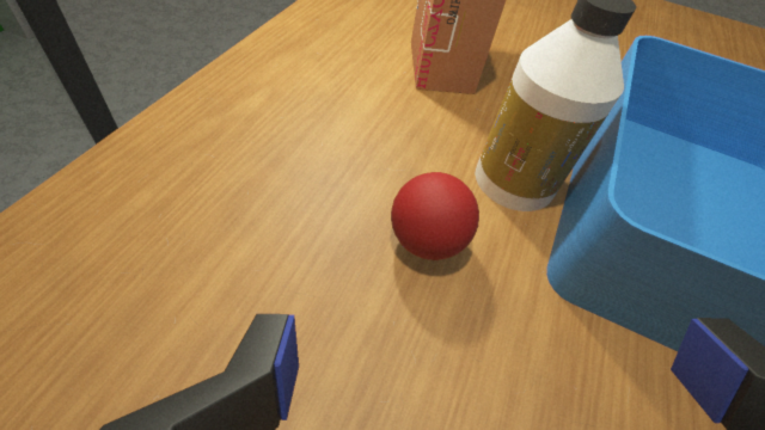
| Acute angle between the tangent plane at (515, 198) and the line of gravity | 1° |
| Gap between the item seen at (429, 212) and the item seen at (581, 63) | 4.2 centimeters |
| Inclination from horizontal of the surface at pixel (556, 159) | 90° |
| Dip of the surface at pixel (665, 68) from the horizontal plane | 90° |
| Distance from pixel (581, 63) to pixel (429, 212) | 12.0 centimeters |
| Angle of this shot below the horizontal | 51° |
